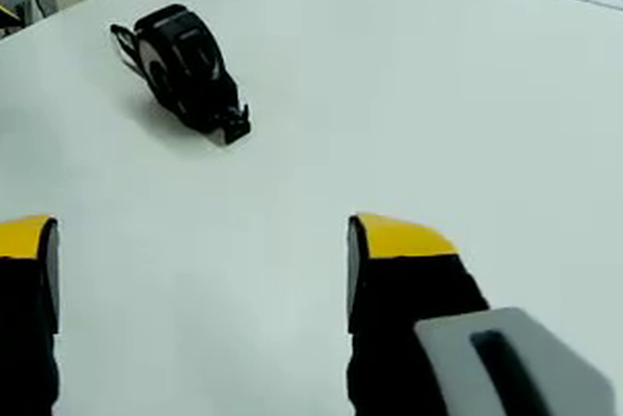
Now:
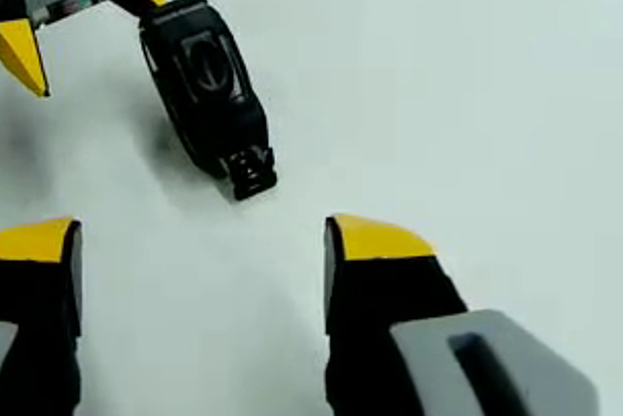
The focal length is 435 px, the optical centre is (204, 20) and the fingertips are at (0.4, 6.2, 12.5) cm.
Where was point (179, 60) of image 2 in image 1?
[177, 49]
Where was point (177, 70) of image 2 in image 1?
[178, 57]
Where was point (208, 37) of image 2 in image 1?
[197, 33]
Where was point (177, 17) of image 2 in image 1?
[172, 20]
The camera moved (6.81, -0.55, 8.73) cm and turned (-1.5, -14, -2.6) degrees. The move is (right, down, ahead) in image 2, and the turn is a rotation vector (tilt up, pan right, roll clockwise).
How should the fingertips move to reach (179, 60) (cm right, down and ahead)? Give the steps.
In image 1: (177, 49)
Lens distortion: small
Without the rotation = (177, 49) rotated by (1.5, 14, 2.6) degrees = (283, 39)
Parallax in x = 283 - 179 = 104 px
Pixels from centre = 283 - 204 = 79 px
Depth = (focal length * move right - pixels from centre * move ahead) / parallax = (435 * 6.81 - 79 * 8.73) / 104 = (2962.35 - 689.67) / 104 = 2272.68 / 104 = 21.9 cm
Right of the camera = (x - centre x) * depth / focal length = (179 - 204) * 21.9 / 435 = -1.3 cm
Down from the camera = (y - centre y) * depth / focal length = (60 - 20) * 21.9 / 435 = 2.0 cm
From the fingertips = (right, down, depth) - fingertips = (-1.3, 2.0, 21.9) - (0.4, 6.2, 12.5) = (-1.7, -4.2, 9.4) cm
Between the fingers? no
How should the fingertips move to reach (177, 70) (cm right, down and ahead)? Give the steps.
In image 1: (178, 57)
Lens distortion: small
Without the rotation = (178, 57) rotated by (1.5, 14, 2.6) degrees = (284, 47)
Parallax in x = 284 - 177 = 107 px
Pixels from centre = 284 - 204 = 80 px
Depth = (focal length * move right - pixels from centre * move ahead) / parallax = (435 * 6.81 - 80 * 8.73) / 107 = (2962.35 - 698.4) / 107 = 2263.95 / 107 = 21.2 cm
Right of the camera = (x - centre x) * depth / focal length = (177 - 204) * 21.2 / 435 = -1.3 cm
Down from the camera = (y - centre y) * depth / focal length = (70 - 20) * 21.2 / 435 = 2.4 cm
From the fingertips = (right, down, depth) - fingertips = (-1.3, 2.4, 21.2) - (0.4, 6.2, 12.5) = (-1.7, -3.8, 8.7) cm
Between the fingers? no
